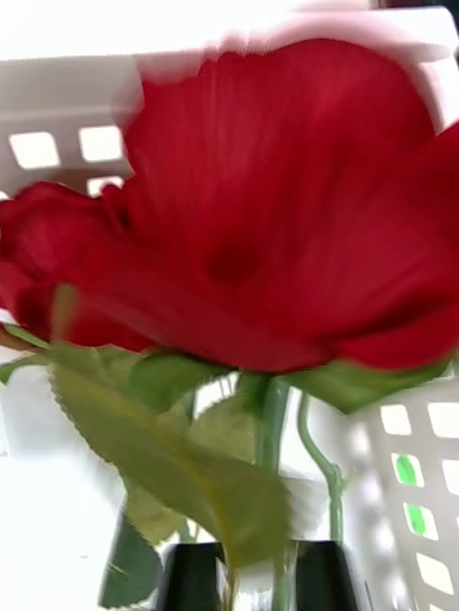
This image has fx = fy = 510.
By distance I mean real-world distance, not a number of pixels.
Give me the direct distance from the spot at (25, 181) to the spot at (457, 603). -> 26.5 centimetres
Give me the direct distance from the spot at (47, 16) to the spot at (334, 455). -> 28.6 centimetres
Give me the direct distance from the spot at (442, 485) to the spot at (114, 516). -> 14.9 centimetres
In this image, is the spot at (457, 603) over 41 centimetres away from the camera? -> no
How far is the spot at (16, 476) from where the picture was taken? -> 23.0 centimetres
